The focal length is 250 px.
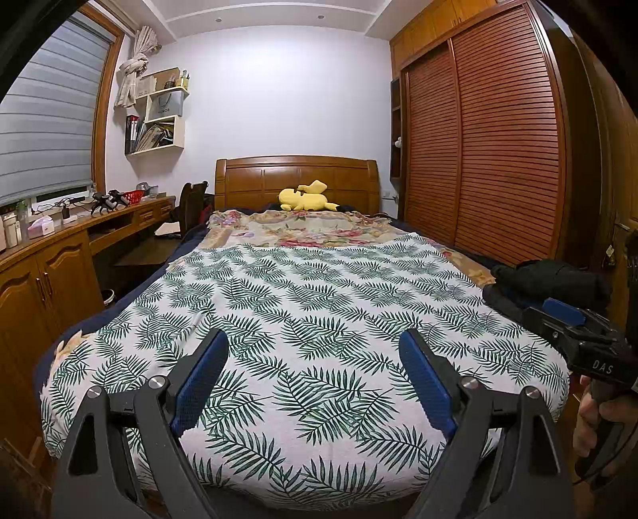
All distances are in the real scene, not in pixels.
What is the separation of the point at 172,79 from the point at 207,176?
1020 mm

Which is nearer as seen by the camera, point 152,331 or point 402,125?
point 152,331

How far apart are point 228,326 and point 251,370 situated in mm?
161

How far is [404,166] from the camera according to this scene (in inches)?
64.80

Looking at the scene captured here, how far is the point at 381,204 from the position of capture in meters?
2.106

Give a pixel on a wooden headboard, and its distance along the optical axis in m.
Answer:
[296,179], 1.905 m

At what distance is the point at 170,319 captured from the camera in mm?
551

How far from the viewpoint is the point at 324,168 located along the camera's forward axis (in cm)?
191.9

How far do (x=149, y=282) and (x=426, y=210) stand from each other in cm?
157.0

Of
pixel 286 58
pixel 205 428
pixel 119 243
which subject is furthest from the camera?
pixel 286 58

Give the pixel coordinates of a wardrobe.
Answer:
(486, 147)

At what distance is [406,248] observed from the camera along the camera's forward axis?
3.533 feet

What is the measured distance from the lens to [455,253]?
93.1 centimetres

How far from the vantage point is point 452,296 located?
68.2cm

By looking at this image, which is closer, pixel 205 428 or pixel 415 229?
pixel 205 428

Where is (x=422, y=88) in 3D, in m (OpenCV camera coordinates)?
(0.757, -1.242, 1.227)

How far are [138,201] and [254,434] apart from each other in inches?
72.40

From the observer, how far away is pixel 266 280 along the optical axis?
79.4cm

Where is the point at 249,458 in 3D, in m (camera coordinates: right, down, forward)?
(-0.079, 0.240, 0.238)
